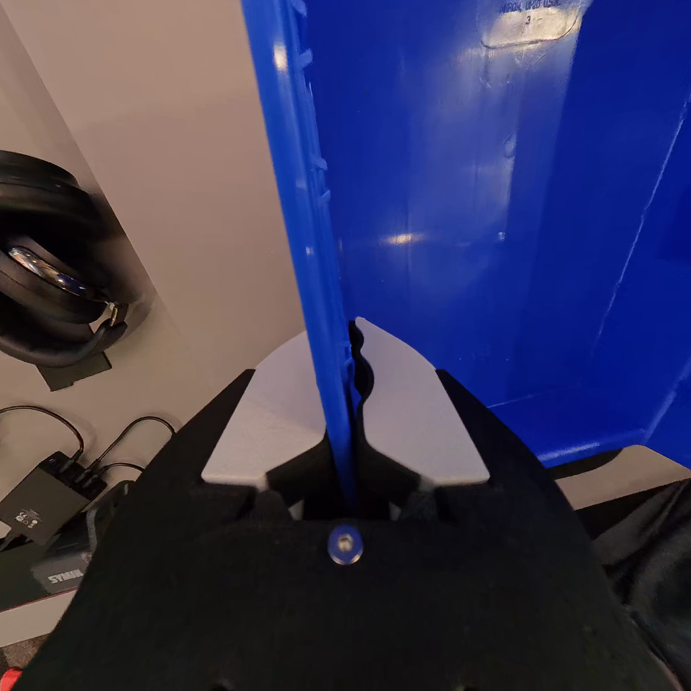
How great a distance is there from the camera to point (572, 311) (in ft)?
0.647

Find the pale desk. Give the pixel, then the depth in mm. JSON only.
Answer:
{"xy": [168, 149], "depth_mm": 220}

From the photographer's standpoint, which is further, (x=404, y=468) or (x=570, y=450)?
(x=570, y=450)

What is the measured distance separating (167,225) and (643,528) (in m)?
0.638

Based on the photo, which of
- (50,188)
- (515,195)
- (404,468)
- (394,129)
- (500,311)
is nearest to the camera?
(404,468)

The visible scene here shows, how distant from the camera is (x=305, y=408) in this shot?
80 millimetres

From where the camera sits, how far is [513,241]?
6.74 inches

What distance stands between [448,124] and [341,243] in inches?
3.01

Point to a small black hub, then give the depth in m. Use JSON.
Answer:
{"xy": [41, 497], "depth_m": 0.332}

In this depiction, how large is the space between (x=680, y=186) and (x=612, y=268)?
0.160ft

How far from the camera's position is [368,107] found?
0.130m

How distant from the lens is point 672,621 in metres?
0.355

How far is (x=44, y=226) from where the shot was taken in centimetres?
23.8

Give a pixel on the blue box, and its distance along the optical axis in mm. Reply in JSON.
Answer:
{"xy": [467, 187], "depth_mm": 155}

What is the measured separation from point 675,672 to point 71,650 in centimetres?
67.6

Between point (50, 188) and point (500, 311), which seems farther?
point (50, 188)

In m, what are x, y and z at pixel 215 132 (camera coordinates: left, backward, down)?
(0.098, -0.218, -0.160)

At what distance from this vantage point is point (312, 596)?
0.043 metres

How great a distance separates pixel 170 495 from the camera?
0.196 ft

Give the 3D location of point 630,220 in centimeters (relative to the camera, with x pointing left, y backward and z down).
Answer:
(-17.3, -17.6, -7.6)
